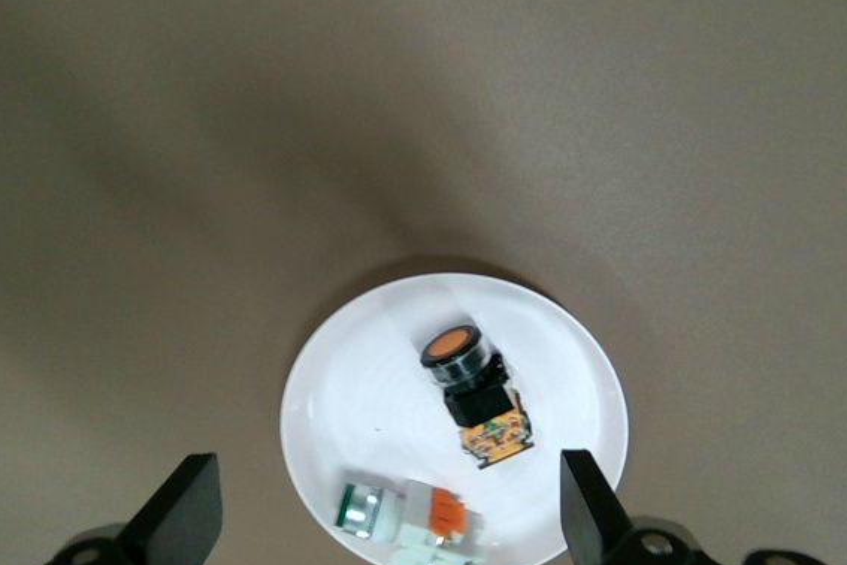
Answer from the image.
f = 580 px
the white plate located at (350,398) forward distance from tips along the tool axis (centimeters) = 15.5
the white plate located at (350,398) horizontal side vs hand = left
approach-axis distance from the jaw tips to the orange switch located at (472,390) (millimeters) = 122
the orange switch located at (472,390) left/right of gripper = right
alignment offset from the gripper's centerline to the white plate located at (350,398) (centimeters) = left by 3.1, down by 4.1
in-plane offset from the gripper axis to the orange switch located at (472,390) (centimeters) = right by 3.4, down by 2.5
